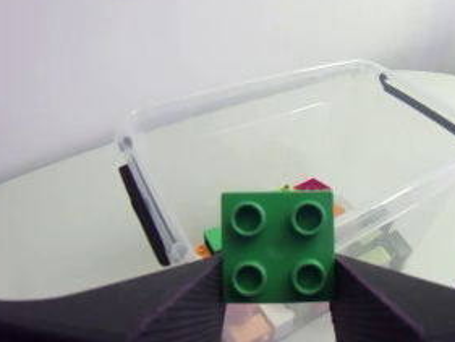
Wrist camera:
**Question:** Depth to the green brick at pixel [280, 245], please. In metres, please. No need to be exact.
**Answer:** Somewhere near 0.10 metres.

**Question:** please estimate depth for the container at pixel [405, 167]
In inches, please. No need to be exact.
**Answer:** The container at pixel [405, 167] sits about 15 inches away.

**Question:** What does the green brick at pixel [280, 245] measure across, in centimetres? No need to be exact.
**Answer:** About 3 centimetres across.

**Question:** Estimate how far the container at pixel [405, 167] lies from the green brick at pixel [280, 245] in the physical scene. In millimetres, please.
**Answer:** That's roughly 322 millimetres.

